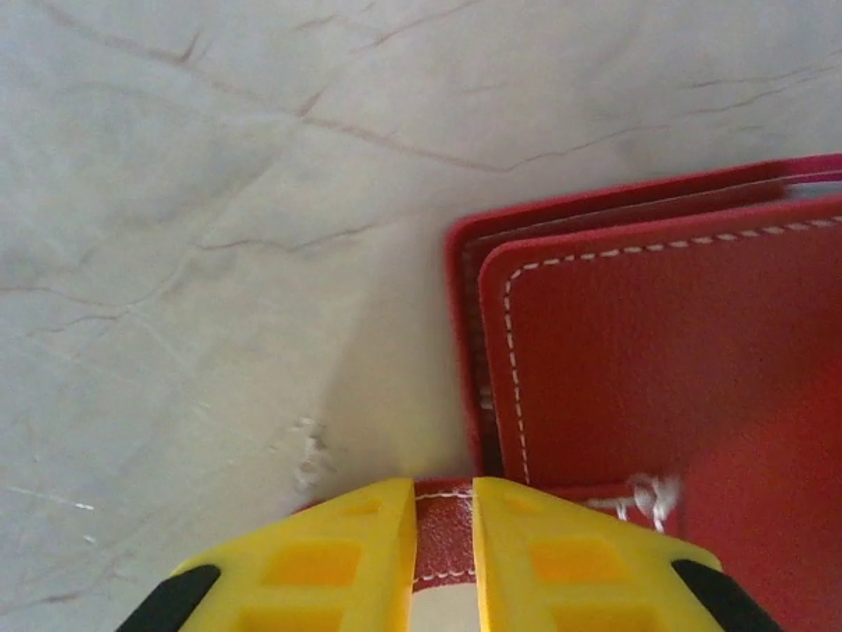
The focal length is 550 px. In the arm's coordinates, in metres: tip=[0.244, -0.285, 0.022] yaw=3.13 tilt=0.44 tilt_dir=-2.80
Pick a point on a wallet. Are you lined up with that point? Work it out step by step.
Wallet: at (674, 342)
Spot straight below the gripper: (440, 503)
Offset right in the image ≈ 0.029 m
Offset up in the image ≈ 0.031 m
Image right, in the arm's axes = (cos(yaw), sin(yaw)) = (cos(3.13), sin(3.13)) = (-1.000, 0.012)
Image up, in the arm's axes = (-sin(yaw), cos(yaw)) = (-0.012, -1.000)
Move = offset right · image right + offset up · image up = 0.029 · (-1.000, 0.012) + 0.031 · (-0.012, -1.000) = (-0.029, -0.031) m
Goal = tip + move = (0.244, -0.285) + (-0.029, -0.031) = (0.215, -0.316) m
Length of the move = √((-0.029)² + (-0.031)²) = 0.042 m
Lined up (within 0.02 m)? 0.042 ≥ 0.02, so no
